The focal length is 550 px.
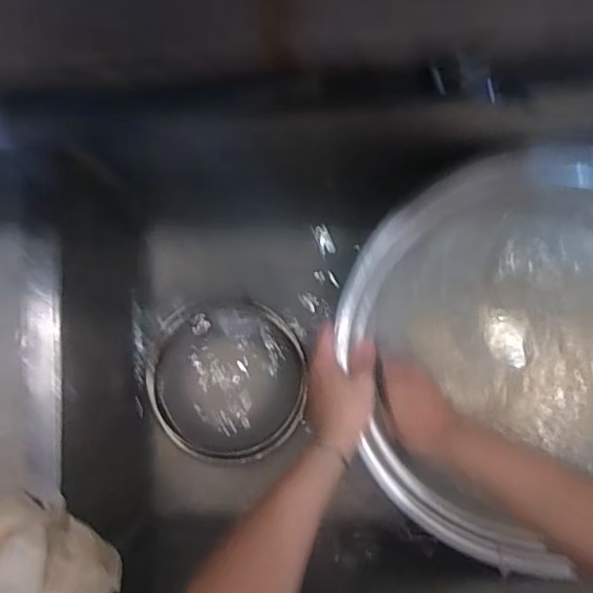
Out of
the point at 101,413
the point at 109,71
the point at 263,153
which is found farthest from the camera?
the point at 263,153

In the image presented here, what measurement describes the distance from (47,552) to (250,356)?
1.158ft

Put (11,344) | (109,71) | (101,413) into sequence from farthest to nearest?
(101,413) → (109,71) → (11,344)

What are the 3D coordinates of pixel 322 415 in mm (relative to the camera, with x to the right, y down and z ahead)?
(26, 126, 579)

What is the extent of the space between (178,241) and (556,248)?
478mm

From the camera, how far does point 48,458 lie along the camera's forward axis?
1.520ft

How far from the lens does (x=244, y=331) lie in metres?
0.702

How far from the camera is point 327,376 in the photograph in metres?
0.588

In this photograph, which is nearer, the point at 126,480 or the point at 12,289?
the point at 12,289

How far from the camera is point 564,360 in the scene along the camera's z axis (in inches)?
28.58

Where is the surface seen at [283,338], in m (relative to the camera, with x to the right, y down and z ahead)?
(-0.018, 0.053, 0.699)

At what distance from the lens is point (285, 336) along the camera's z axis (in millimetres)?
699

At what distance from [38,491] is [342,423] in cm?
30.3

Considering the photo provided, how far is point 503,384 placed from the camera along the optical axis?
73.4 centimetres

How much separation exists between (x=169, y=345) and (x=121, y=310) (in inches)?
3.03

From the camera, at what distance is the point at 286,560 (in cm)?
46.4

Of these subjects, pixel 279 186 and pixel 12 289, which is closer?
pixel 12 289

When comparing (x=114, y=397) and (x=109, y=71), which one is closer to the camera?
(x=109, y=71)

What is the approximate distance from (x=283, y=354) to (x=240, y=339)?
0.193ft

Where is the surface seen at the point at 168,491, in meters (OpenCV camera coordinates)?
(-0.165, 0.252, 0.680)

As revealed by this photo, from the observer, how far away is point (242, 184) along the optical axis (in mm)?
766

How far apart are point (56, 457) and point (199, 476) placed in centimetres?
25.3

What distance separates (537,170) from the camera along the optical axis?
2.261 ft
